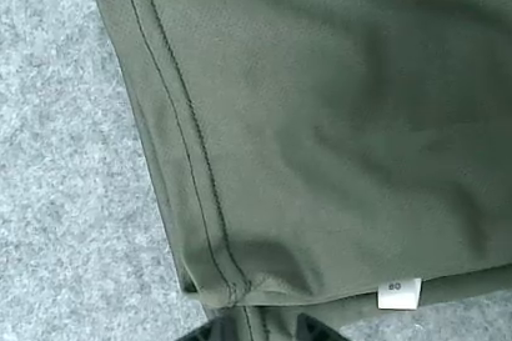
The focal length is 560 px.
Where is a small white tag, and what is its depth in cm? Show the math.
Position in the image: (402, 292)
Edge pixels: (377, 294), (420, 294)
Apparent size = 420 - 377 = 43 px
Real size ≈ 1.7 cm
Distance = focal length * real size / apparent size = 560 * 1.7 / 43 = 22.1 cm
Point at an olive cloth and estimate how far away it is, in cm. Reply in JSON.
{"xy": [369, 111], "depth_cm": 21.9}
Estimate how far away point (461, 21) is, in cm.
21.2
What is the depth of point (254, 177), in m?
0.223
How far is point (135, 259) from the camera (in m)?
0.237
